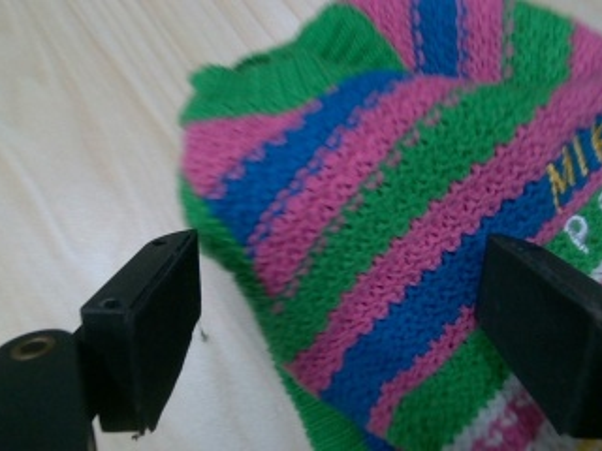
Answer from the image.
Input: From this vantage point, how far off is pixel (189,403) in inches? Return JSON.
Output: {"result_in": 5.8}
Input: In this photo, does the knit located at (454,217) lie less than 2 inches from the point the shot was taken from? Return JSON.
Output: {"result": false}
Input: need distance the knit located at (454,217) to pixel (490,203)
I need it in inches. Return JSON.
Output: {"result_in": 0.3}
Input: Is pixel (27,141) less than 20 inches away from where the picture was taken? Return JSON.
Output: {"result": true}
